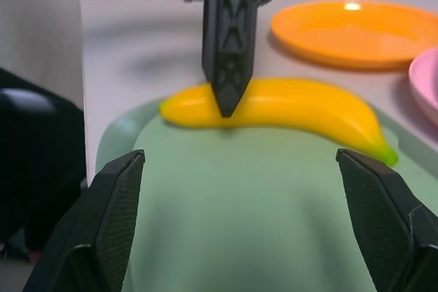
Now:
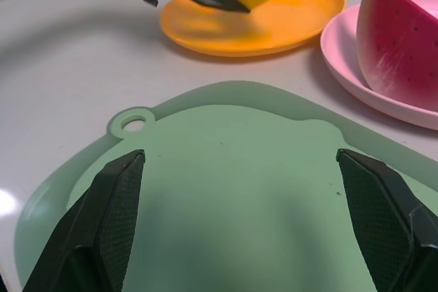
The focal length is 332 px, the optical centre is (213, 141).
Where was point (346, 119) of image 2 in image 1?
[412, 136]
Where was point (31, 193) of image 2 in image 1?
[121, 116]
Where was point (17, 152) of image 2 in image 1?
[121, 88]
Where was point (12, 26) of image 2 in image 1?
[149, 4]
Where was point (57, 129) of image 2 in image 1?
[156, 80]
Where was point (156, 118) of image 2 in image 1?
hidden
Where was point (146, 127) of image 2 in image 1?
hidden
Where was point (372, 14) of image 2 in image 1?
out of view
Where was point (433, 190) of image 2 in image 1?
out of view
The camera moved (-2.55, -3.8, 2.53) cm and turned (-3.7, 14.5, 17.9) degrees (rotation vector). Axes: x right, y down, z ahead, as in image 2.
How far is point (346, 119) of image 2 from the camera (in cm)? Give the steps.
Same point in image 1: (412, 136)
Lens distortion: small
Without the rotation = (412, 136) rotated by (3.7, -14.5, -17.9) degrees = (300, 73)
Shift in x = 300 − 346 = -46 px
Pixels from centre = 300 − 213 = 87 px
Depth = (focal length × move right − pixels from centre × move ahead) ÷ shift = (332 × (-2.55) − 87 × 2.53) ÷ (-46) = (-846.6 − 220.11) ÷ (-46) = -1066.71 ÷ (-46) = 23.2 cm
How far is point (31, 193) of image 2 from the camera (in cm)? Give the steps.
Same point in image 1: (121, 116)
Lens distortion: small
Without the rotation = (121, 116) rotated by (3.7, -14.5, -17.9) degrees = (15, 138)
Shift in y = 138 − 193 = -55 px
Pixels from centre = 138 − 141 = -3 px
Depth = (focal length × move down − pixels from centre × move ahead) ÷ shift = (332 × (-3.8) − (-3) × 2.53) ÷ (-55) = (-1261.6 − (-7.59)) ÷ (-55) = -1254.01 ÷ (-55) = 22.8 cm
